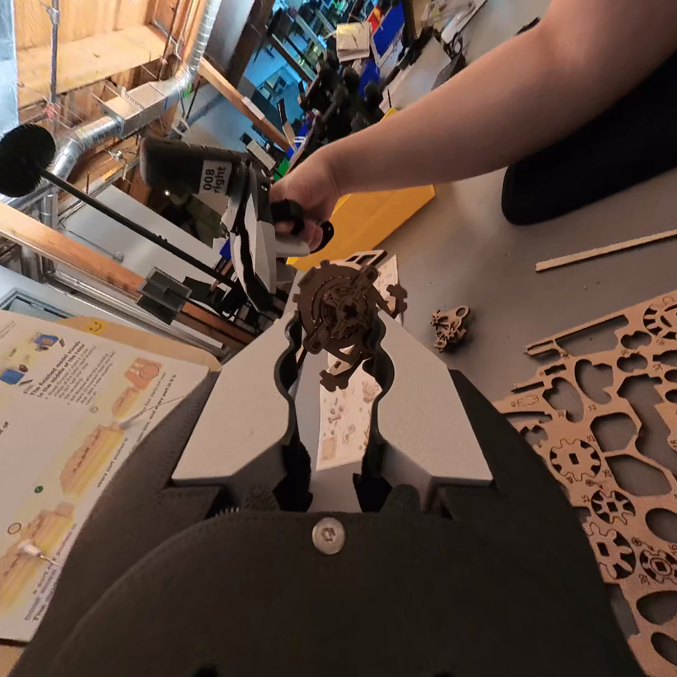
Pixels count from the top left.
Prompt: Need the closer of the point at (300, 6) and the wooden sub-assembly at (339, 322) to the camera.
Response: The wooden sub-assembly at (339, 322) is closer.

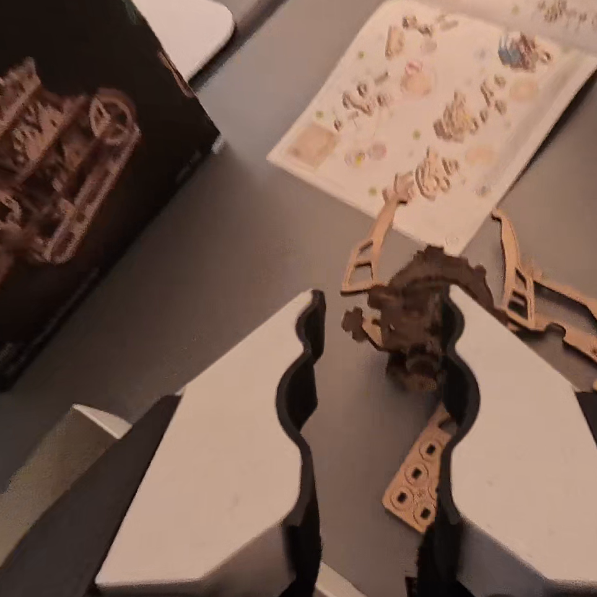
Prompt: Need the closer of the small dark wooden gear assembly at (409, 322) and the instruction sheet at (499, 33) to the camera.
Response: The small dark wooden gear assembly is closer.

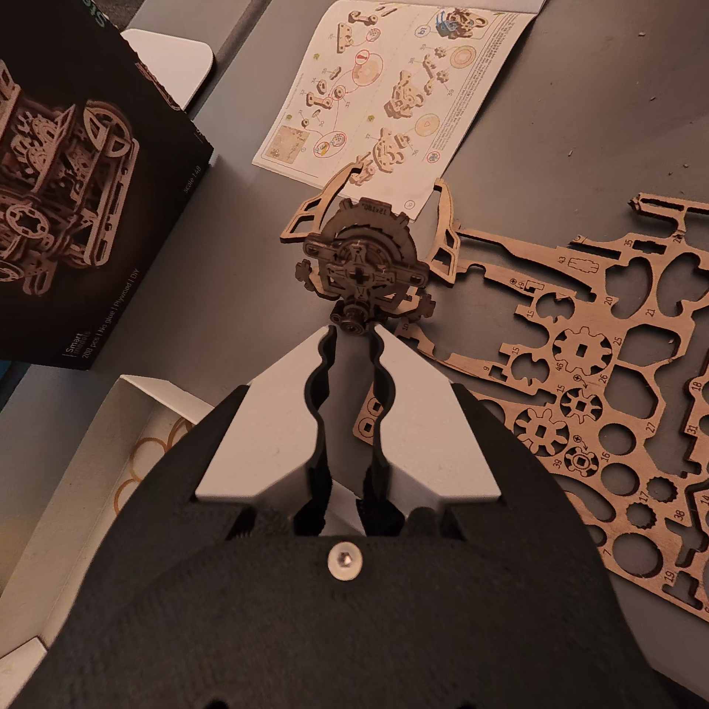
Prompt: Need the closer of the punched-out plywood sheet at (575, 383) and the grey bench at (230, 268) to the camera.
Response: The punched-out plywood sheet is closer.

